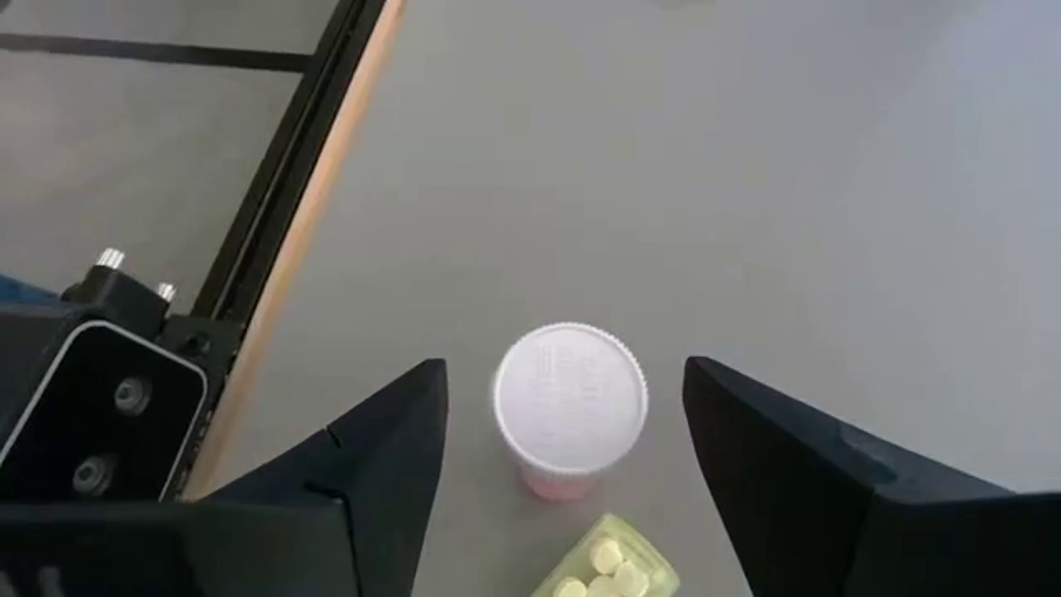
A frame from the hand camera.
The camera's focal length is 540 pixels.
Relative to the camera, what is the 3D location of the upright white-capped pink medicine bottle? Give three values in centimeters along the axes x forward, y left, z up. -> [9.0, -0.8, -1.8]
